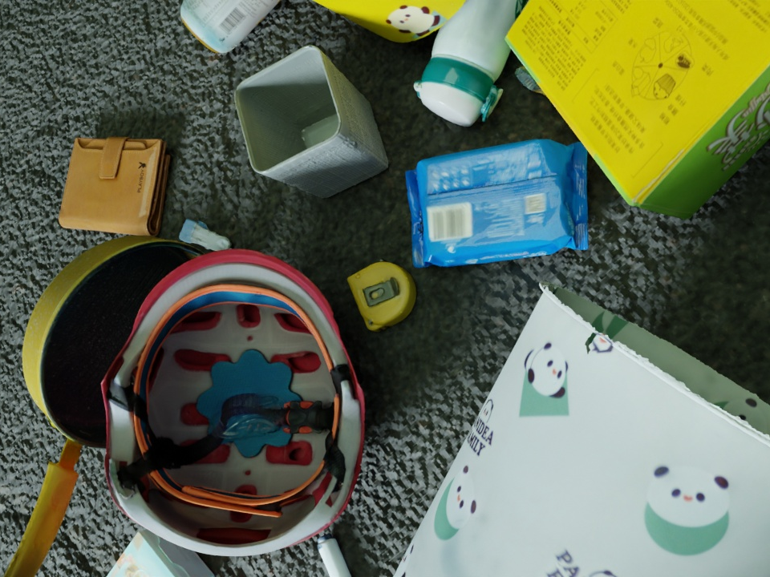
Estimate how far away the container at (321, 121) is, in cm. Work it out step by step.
Edges: (274, 62), (335, 194)
Real size ≈ 13.1 cm
Size in the image = √((335 - 274)² + (194 - 62)²) = 145 px
Focal length ≈ 740 px
Depth = focal length × real size / size in the image = 740 × 13.1 / 145 = 66.9 cm
